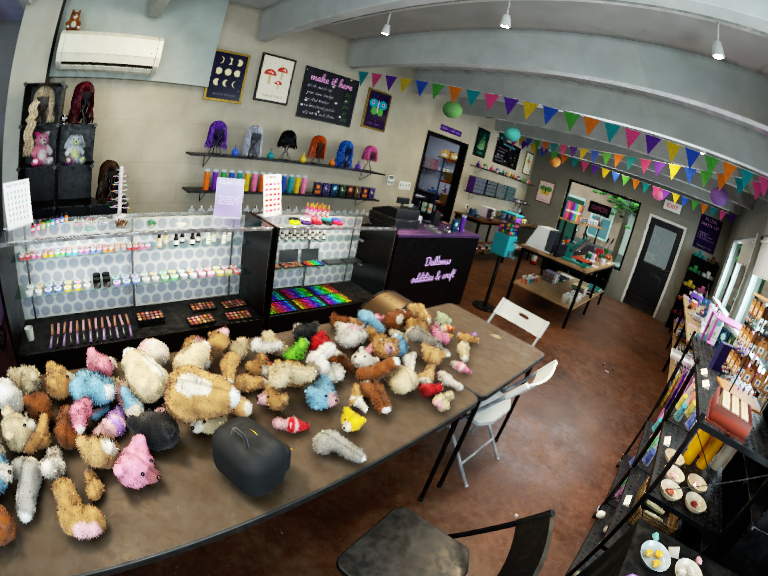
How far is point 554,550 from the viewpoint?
1.466m

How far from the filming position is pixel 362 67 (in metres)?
3.817

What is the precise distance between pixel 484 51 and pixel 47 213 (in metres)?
3.983

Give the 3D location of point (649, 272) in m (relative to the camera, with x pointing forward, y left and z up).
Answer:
(6.470, -5.666, 0.331)

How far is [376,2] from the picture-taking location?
1897mm

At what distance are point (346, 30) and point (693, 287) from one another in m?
7.479

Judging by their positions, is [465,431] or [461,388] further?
[465,431]

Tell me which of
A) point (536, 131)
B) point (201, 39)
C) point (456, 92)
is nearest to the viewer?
point (201, 39)

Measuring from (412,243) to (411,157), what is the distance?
2.352 meters

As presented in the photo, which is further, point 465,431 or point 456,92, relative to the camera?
point 456,92

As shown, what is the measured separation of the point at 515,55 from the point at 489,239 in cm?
565.5

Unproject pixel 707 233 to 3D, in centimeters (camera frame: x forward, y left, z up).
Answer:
(540.2, -655.4, 110.4)

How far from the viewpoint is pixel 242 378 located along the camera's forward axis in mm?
1220

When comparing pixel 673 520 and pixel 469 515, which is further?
pixel 469 515

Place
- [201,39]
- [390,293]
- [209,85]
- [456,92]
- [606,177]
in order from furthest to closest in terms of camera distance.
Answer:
[606,177]
[456,92]
[209,85]
[201,39]
[390,293]

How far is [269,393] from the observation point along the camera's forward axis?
1165 mm

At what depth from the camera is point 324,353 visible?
1.369 m

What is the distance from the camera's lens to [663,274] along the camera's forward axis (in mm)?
6241

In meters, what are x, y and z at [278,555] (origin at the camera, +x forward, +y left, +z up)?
(1.262, 0.457, -1.158)

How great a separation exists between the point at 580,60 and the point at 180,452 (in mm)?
3230

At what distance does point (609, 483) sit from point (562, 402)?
98.0cm

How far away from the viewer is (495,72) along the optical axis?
12.448ft

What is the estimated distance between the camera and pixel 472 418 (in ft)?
5.428
